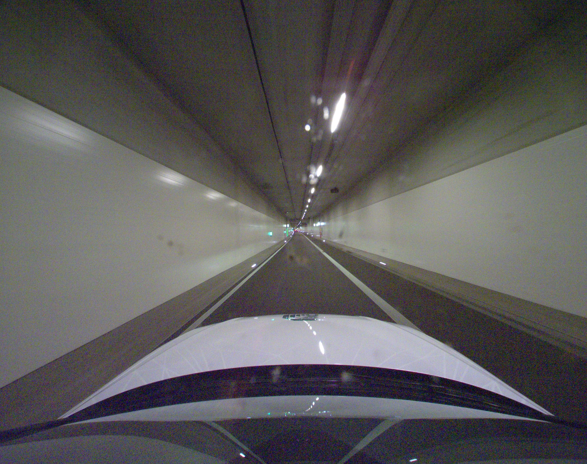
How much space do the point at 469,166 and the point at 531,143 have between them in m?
1.52

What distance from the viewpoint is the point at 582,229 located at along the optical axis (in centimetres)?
351

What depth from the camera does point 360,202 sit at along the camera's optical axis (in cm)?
1579

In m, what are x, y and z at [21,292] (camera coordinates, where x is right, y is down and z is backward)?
(-2.94, 0.65, -2.34)

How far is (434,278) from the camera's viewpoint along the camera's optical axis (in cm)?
641

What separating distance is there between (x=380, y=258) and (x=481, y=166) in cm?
648

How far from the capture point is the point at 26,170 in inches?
96.0

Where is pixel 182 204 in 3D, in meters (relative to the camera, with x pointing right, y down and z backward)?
(-2.97, -0.66, -5.68)

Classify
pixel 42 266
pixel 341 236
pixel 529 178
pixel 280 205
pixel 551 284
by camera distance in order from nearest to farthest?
pixel 42 266 < pixel 551 284 < pixel 529 178 < pixel 341 236 < pixel 280 205

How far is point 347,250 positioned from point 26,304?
15210mm

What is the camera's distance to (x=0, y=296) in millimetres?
2163

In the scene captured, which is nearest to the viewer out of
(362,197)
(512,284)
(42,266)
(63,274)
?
(42,266)

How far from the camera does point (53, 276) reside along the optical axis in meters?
2.65

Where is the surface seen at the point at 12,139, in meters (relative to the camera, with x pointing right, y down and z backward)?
(-3.02, -0.95, -2.32)

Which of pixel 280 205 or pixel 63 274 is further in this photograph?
pixel 280 205

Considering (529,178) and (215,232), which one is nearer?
(529,178)

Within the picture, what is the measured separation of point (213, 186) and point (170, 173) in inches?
105

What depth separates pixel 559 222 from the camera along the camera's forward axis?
3831 mm

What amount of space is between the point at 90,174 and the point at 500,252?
7.92 m

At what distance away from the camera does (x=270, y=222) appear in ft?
74.5

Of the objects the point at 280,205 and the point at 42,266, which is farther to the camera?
the point at 280,205

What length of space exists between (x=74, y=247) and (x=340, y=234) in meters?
23.0

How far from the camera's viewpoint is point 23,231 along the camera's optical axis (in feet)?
7.83
